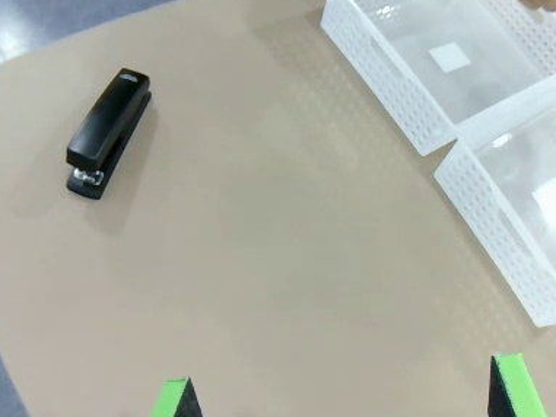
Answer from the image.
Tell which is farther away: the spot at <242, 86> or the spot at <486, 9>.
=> The farther one is the spot at <486, 9>.
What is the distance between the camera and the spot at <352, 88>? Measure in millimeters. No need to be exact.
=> Its depth is about 554 mm.
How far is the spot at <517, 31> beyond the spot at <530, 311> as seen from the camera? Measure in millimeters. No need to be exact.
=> 159 mm farther.
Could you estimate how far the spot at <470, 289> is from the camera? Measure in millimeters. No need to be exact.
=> Estimated at 486 mm.
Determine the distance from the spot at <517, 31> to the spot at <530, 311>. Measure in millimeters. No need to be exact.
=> Close to 388 mm.
